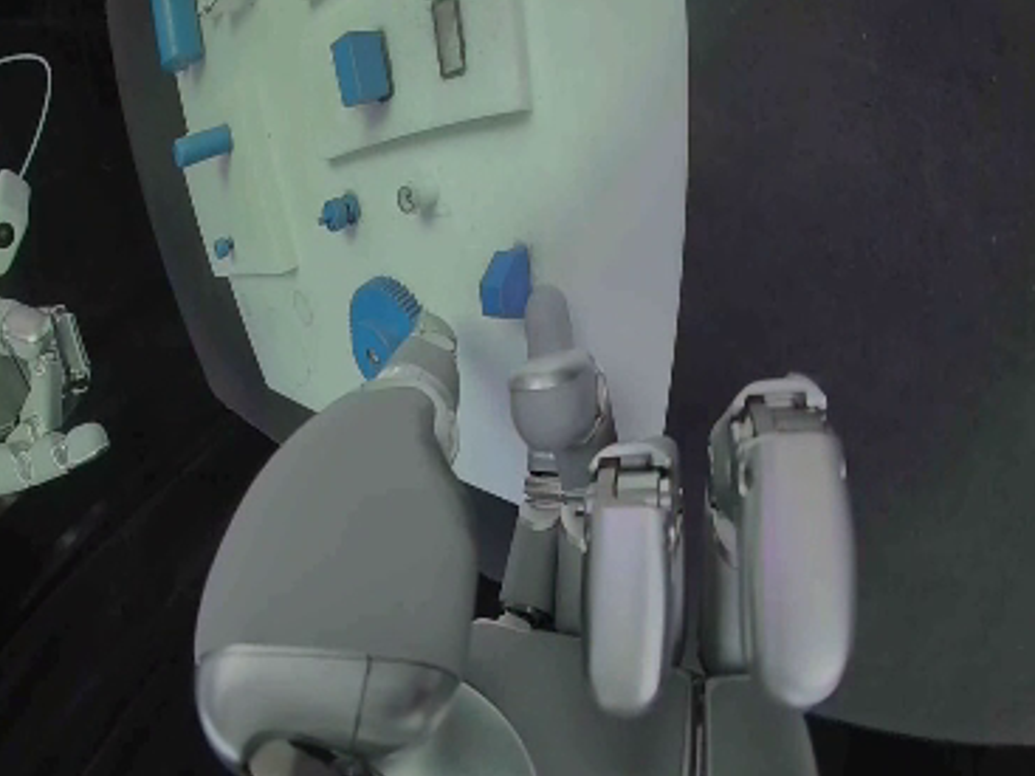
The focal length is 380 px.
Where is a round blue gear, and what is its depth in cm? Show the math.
Location: (384, 311)
Endpoints: (354, 349), (405, 285)
Size in the image = √((405 - 354)² + (349 - 285)²) = 82 px
Actual size ≈ 4.2 cm
Distance = focal length · actual size / size in the image = 380 · 4.2 / 82 = 19.5 cm
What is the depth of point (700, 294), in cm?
12.4
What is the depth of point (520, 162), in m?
0.135
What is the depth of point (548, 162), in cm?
12.9
